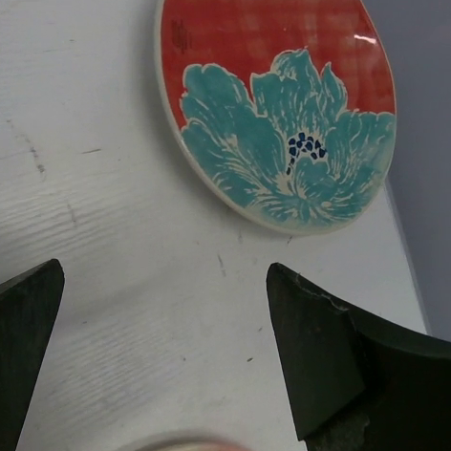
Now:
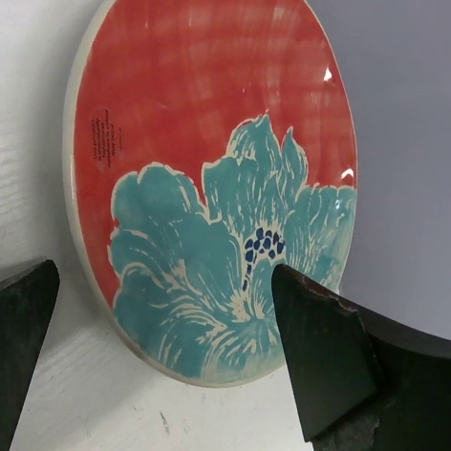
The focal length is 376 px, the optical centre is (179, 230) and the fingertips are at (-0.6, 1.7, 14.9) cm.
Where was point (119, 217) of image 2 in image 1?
[188, 87]
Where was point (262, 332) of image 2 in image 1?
[303, 206]
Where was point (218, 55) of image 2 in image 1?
[262, 2]
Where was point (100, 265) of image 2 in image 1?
[174, 104]
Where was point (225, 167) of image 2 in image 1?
[270, 80]
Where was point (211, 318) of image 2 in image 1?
[258, 182]
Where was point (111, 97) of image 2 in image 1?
[185, 12]
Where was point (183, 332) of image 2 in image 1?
[234, 179]
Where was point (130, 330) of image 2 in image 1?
[192, 152]
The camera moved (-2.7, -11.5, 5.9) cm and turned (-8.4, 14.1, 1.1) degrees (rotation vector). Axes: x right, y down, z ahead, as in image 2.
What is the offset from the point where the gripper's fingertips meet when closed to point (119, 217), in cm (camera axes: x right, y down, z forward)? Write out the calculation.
Same point in image 1: (188, 87)
Lens distortion: small
With the camera's turn undone = (188, 87) rotated by (8.4, -14.1, -1.1) degrees = (87, 15)
Parallax in y = 15 - 217 = -202 px
Pixels from centre = 15 - 230 = -215 px
Depth = (focal length * move down - pixels from centre * move ahead) / parallax = (376 * (-11.5) - (-215) * 5.9) / (-202) = (-4324 - (-1268.5)) / (-202) = -3055.5 / (-202) = 15.1 cm
Right of the camera = (x - centre x) * depth / focal length = (119 - 179) * 15.1 / 376 = -2.4 cm
Down from the camera = (y - centre y) * depth / focal length = (217 - 230) * 15.1 / 376 = -0.5 cm
Offset = (right, down, depth) - fingertips = (-2.4, -0.5, 15.1) - (-0.6, 1.7, 14.9) = (-1.8, -2.2, 0.2) cm
Between the fingers? no
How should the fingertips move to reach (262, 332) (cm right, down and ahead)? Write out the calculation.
Same point in image 1: (303, 206)
Lens distortion: small
With the camera's turn undone = (303, 206) rotated by (8.4, -14.1, -1.1) degrees = (207, 151)
Parallax in y = 151 - 332 = -181 px
Pixels from centre = 151 - 230 = -79 px
Depth = (focal length * move down - pixels from centre * move ahead) / parallax = (376 * (-11.5) - (-79) * 5.9) / (-181) = (-4324 - (-466.1)) / (-181) = -3857.9 / (-181) = 21.3 cm
Right of the camera = (x - centre x) * depth / focal length = (262 - 179) * 21.3 / 376 = 4.7 cm
Down from the camera = (y - centre y) * depth / focal length = (332 - 230) * 21.3 / 376 = 5.8 cm
Offset = (right, down, depth) - fingertips = (4.7, 5.8, 21.3) - (-0.6, 1.7, 14.9) = (5.3, 4.1, 6.4) cm
Between the fingers? no
